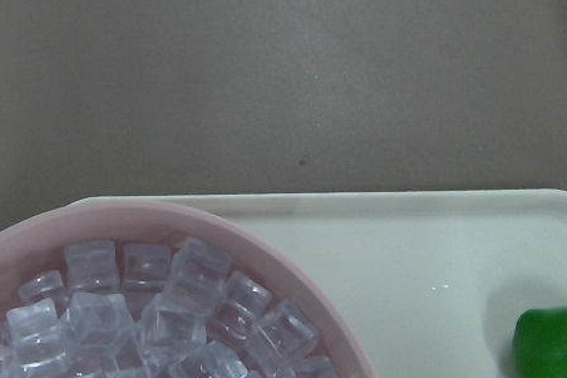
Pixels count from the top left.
From the image, the width of the ice at pixel 93,270 is estimated at 22mm.
Relative to the camera, the ice at pixel 93,270 sits at a depth of 256mm.
